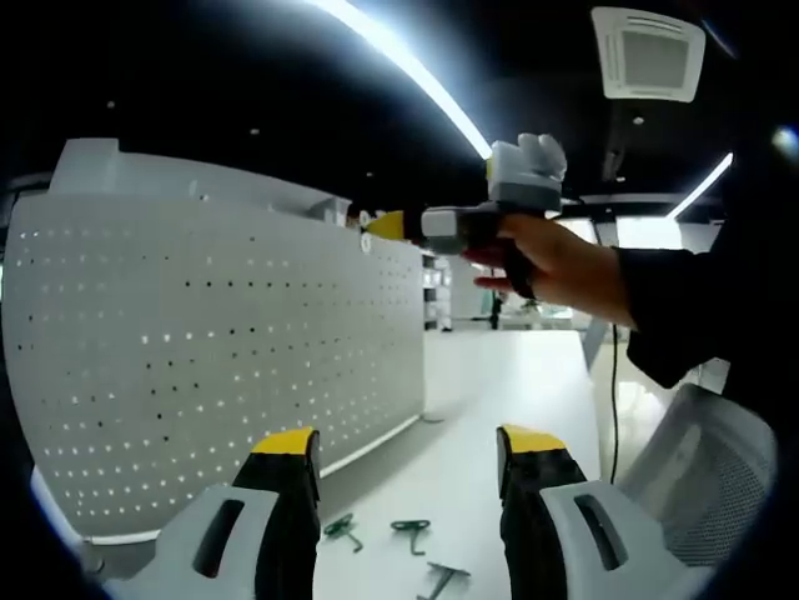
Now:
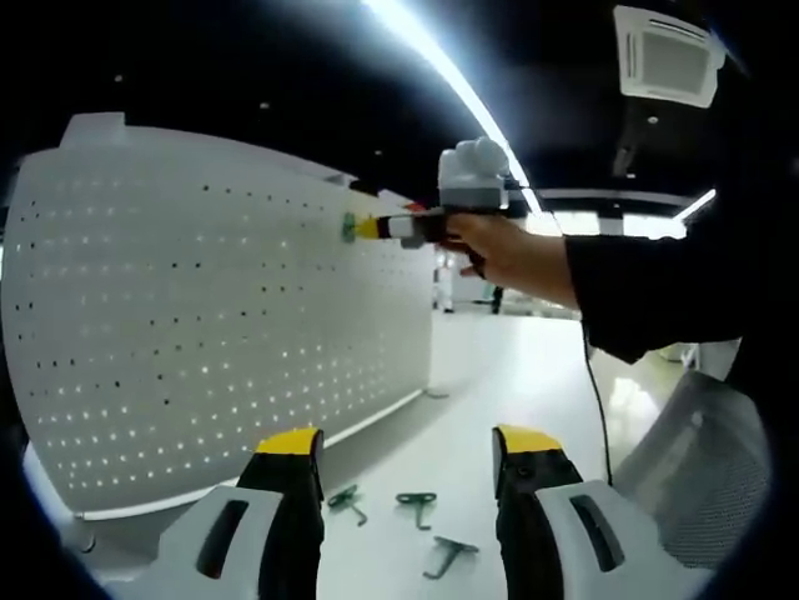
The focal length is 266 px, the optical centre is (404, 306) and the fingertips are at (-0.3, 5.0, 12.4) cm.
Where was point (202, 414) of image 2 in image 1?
[201, 449]
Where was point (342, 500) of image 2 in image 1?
[338, 528]
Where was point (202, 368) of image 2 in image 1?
[200, 406]
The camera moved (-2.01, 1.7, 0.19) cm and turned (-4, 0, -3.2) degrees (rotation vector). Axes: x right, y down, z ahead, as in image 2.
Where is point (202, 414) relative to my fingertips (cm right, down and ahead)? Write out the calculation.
Match in image 1: (201, 449)
Lens distortion: too large to triangulate
Estimated depth ≈ 19.9 cm
Right of the camera ≈ -20.9 cm
Down from the camera ≈ 11.2 cm
Offset = (right, down, depth) − fingertips = (-20.9, 11.2, 19.9) − (-0.3, 5.0, 12.4) = (-20.6, 6.2, 7.5) cm
If I closed now, would that point be between the fingertips? no
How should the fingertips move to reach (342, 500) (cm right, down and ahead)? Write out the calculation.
Match in image 1: (338, 528)
Lens distortion: too large to triangulate
Estimated depth ≈ 22.7 cm
Right of the camera ≈ -6.7 cm
Down from the camera ≈ 21.1 cm
Offset = (right, down, depth) − fingertips = (-6.7, 21.1, 22.7) − (-0.3, 5.0, 12.4) = (-6.4, 16.1, 10.3) cm
If I closed now, would that point be between the fingertips? no
